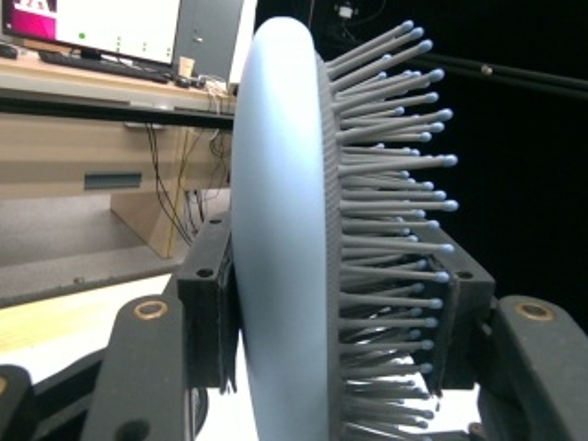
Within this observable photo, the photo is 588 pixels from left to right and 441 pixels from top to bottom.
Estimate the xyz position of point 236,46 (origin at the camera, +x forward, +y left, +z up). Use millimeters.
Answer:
(5676, 835, 2495)

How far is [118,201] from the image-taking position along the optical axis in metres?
1.983

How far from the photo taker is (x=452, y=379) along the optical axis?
3.26 inches

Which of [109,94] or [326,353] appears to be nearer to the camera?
[326,353]

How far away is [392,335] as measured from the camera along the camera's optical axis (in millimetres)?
85

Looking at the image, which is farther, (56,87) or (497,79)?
(56,87)

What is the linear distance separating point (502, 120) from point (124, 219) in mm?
1686

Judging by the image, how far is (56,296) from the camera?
4.403ft

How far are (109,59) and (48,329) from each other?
143.6cm

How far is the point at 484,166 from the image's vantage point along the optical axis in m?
1.111

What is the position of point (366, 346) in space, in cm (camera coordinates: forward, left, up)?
(8.3, -1.5, -2.6)

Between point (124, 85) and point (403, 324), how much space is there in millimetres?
1444

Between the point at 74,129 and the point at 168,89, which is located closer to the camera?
the point at 74,129

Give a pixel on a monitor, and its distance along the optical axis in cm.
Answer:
(96, 28), 145.2 cm

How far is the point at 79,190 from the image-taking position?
1375 millimetres

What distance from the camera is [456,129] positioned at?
1151 millimetres

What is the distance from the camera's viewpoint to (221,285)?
79 millimetres

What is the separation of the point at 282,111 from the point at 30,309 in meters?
0.475
